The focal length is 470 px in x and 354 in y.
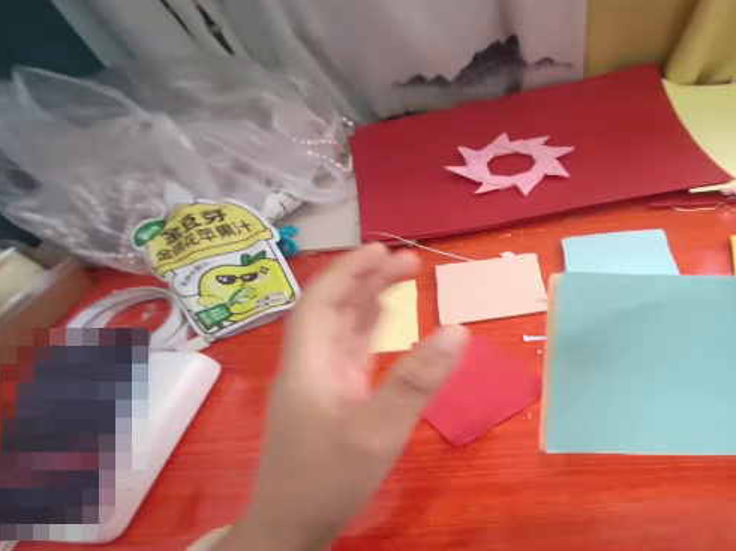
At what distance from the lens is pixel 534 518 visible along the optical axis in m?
0.195

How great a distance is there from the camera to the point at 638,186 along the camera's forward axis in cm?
39.2

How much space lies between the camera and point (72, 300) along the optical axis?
1.709ft

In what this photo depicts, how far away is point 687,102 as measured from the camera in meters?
0.471

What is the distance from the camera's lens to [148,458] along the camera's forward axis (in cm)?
30.5

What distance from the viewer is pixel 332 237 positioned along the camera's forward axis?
46.9 centimetres

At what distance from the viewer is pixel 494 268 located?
372 mm

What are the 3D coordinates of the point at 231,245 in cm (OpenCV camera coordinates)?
(-10.0, -2.5, 44.6)

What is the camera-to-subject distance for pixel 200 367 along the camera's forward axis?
35.4cm

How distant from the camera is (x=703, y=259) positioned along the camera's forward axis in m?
0.308
